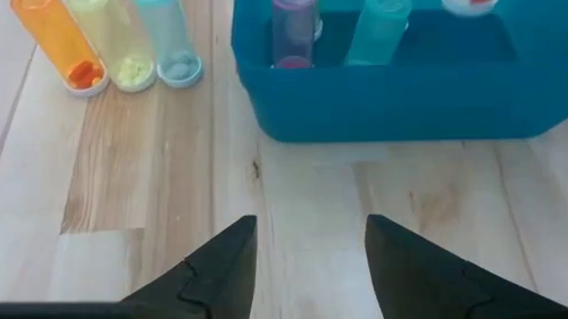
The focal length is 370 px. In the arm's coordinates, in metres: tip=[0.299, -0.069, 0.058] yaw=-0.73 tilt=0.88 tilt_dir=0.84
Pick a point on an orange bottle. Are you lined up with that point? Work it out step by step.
Orange bottle: at (38, 5)
Spot straight below the gripper: (300, 285)
Error right in the picture ≈ -0.129 m
Error up in the picture ≈ 0.120 m
Picture right, in the arm's axes = (cos(yaw), sin(yaw)) = (cos(-0.73), sin(-0.73)) = (0.745, -0.667)
Picture up, in the arm's axes = (-sin(yaw), cos(yaw)) = (0.667, 0.745)
Move = error right · picture right + error up · picture up = -0.129 · (0.745, -0.667) + 0.120 · (0.667, 0.745) = (-0.016, 0.175) m
Target = tip + move = (0.299, -0.069) + (-0.016, 0.175) = (0.283, 0.106) m
Distance to move = √((-0.016)² + 0.175²) = 0.176 m
Lined up (within 0.02 m)? 0.176 ≥ 0.02, so no
